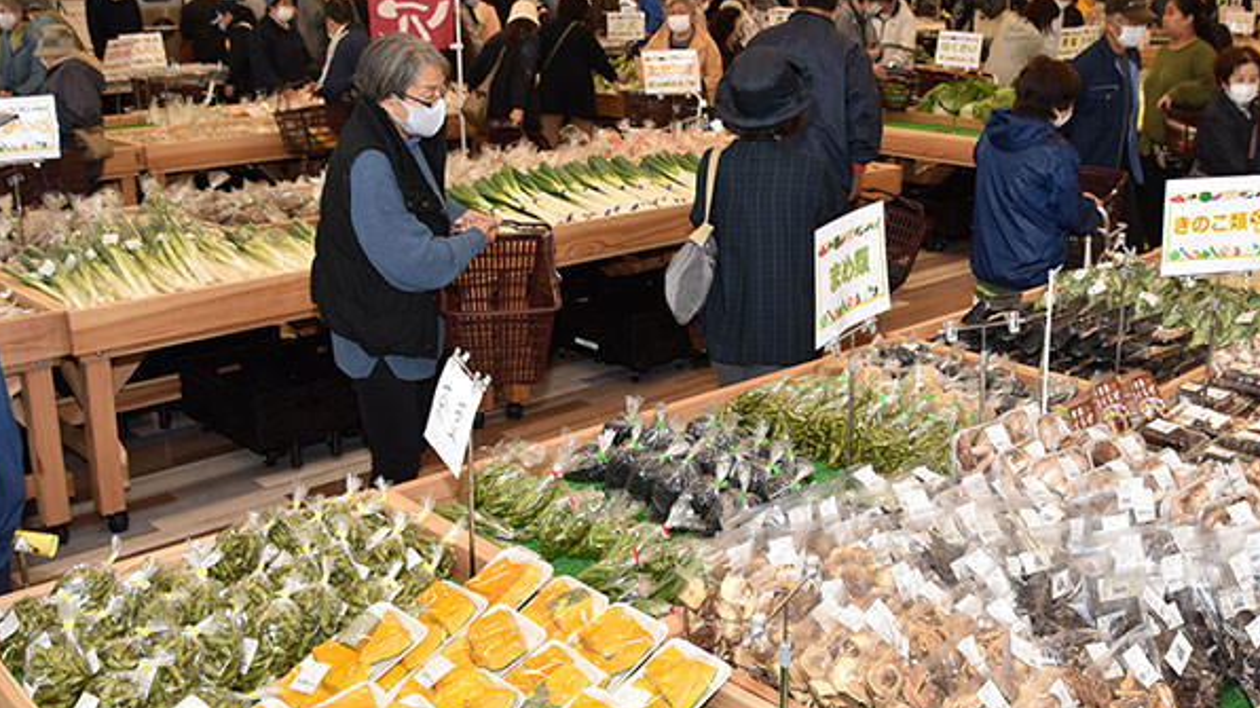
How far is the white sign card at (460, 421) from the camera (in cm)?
248.8
